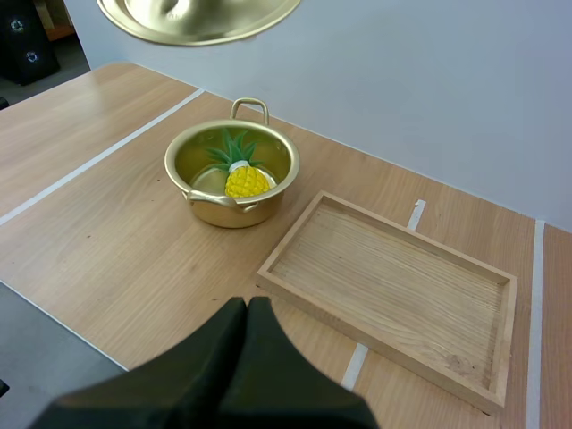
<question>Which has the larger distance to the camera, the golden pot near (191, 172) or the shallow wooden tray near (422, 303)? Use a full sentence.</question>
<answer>Comparing how far the golden pot near (191, 172) and the shallow wooden tray near (422, 303) are from the camera, the farther is the golden pot.</answer>
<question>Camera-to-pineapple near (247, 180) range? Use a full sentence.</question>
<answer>The estimated depth of the pineapple near (247, 180) from the camera is 42.6cm.</answer>
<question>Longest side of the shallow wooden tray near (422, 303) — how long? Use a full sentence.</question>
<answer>Physically, the shallow wooden tray near (422, 303) is about 25.9cm in length.</answer>
